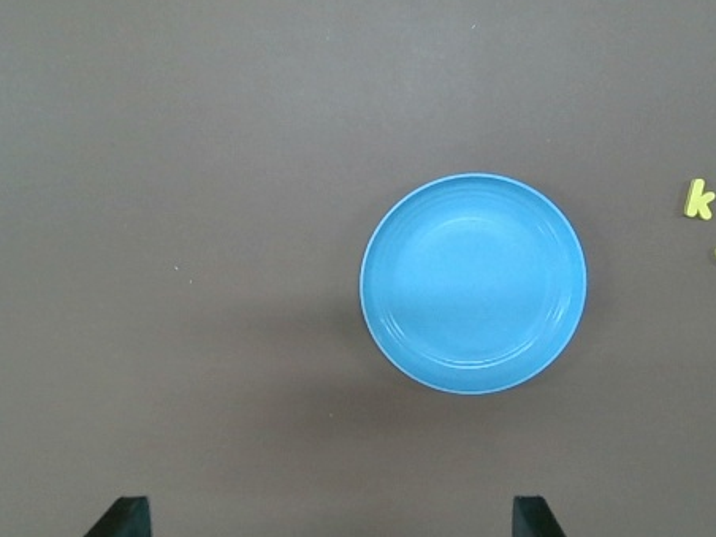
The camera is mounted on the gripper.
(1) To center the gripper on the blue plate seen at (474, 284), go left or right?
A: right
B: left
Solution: A
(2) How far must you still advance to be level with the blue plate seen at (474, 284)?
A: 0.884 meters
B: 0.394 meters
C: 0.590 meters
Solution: B
